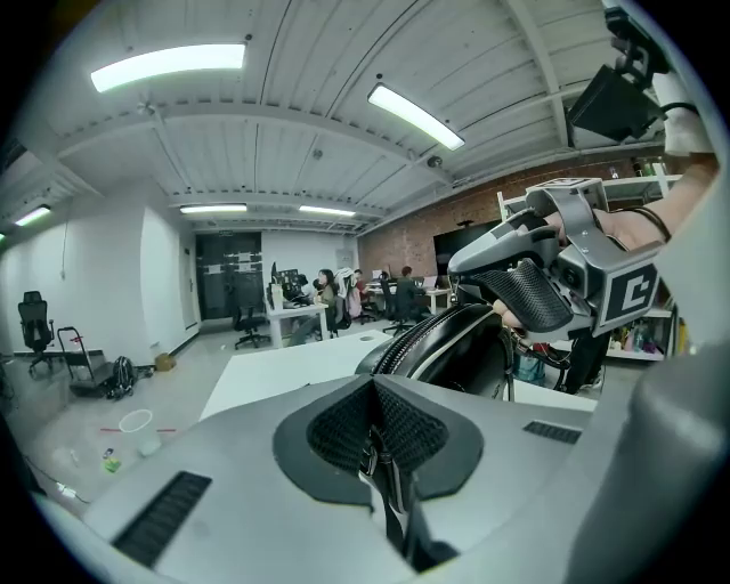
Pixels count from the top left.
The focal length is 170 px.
Q1. is the point at (331,366) further away than 0.3m from cam
True or false?
A1. True

Q2. Any idea how far the point at (332,226) is from the point at (386,240)?
A2. ~1.5m

Q3. Which is nearer in depth, the point at (272,184) or the point at (386,240)?
A3. The point at (272,184)

